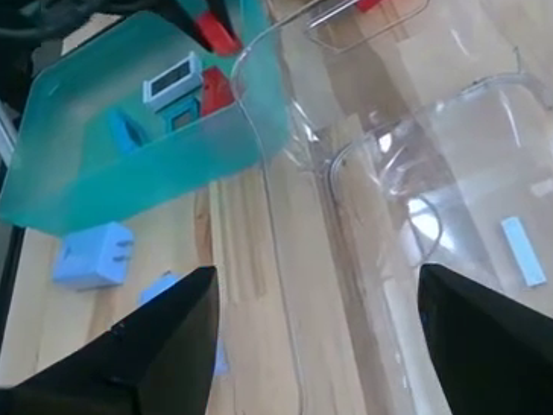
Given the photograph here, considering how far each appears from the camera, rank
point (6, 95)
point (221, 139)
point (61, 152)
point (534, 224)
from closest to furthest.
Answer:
point (534, 224) → point (221, 139) → point (61, 152) → point (6, 95)

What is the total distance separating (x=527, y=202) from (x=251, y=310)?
17.9 centimetres

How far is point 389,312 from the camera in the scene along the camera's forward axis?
0.914ft

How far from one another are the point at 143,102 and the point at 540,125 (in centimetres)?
37.1

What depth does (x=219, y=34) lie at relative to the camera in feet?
1.230

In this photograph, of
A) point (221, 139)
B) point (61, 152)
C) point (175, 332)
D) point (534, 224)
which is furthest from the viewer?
point (61, 152)

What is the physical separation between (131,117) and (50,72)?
0.379 feet

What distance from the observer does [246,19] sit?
0.395 meters

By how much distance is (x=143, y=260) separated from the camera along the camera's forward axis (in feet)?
1.308

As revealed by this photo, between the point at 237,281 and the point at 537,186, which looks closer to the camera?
the point at 537,186

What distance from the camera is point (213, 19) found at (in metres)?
0.371

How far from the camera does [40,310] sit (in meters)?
0.433

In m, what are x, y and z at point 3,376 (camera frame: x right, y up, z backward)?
(-0.230, -0.142, -0.416)

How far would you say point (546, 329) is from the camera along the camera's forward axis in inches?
2.94

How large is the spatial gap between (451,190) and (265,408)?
169mm

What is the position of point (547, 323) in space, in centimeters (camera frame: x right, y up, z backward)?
(4.3, -1.8, -7.7)

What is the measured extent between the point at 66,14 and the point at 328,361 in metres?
0.279

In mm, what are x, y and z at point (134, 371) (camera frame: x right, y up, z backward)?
(-18, -21, -62)

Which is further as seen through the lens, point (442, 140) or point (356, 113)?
point (356, 113)

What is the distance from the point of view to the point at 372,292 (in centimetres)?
28.9

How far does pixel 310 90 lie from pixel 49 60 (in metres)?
0.410

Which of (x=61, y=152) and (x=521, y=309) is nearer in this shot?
(x=521, y=309)

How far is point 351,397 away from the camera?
0.876 feet
